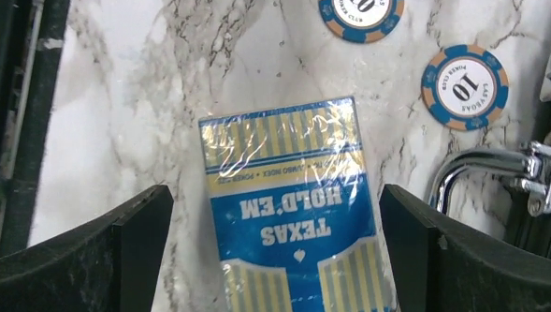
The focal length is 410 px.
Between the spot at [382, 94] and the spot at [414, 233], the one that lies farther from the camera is the spot at [382, 94].
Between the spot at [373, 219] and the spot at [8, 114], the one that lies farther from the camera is the spot at [8, 114].
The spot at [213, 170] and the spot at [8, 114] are 10.6 cm apart.
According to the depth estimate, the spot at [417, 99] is 18.6 cm from the camera.
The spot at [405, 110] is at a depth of 18.6 cm.
